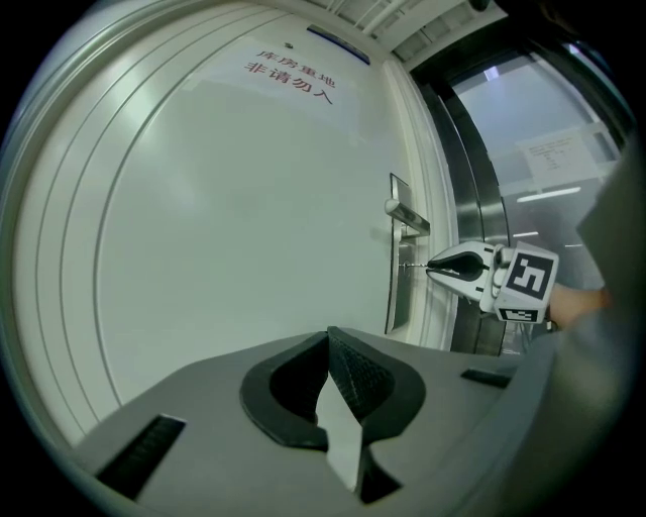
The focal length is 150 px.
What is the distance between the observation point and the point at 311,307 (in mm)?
192

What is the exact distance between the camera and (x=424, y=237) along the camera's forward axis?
30.4 cm

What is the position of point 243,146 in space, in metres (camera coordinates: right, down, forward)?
(-0.104, -0.140, 0.154)

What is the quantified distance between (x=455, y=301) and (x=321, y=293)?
50.4cm

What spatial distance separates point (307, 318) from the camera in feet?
0.617

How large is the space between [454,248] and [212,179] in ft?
1.200

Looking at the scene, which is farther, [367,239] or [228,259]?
[367,239]

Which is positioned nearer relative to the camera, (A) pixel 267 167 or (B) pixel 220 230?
(B) pixel 220 230

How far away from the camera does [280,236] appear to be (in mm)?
176

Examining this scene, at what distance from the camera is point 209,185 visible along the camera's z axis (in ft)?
0.447

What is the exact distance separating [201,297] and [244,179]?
0.141 metres

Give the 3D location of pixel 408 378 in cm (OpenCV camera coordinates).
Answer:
(3.5, 5.1, 4.9)

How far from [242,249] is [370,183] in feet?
0.800

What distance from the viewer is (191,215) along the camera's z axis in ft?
0.417

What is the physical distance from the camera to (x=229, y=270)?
0.147 meters

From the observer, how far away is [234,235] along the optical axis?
0.151 m

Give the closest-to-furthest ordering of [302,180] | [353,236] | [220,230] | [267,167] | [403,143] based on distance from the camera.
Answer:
[220,230] < [267,167] < [302,180] < [353,236] < [403,143]
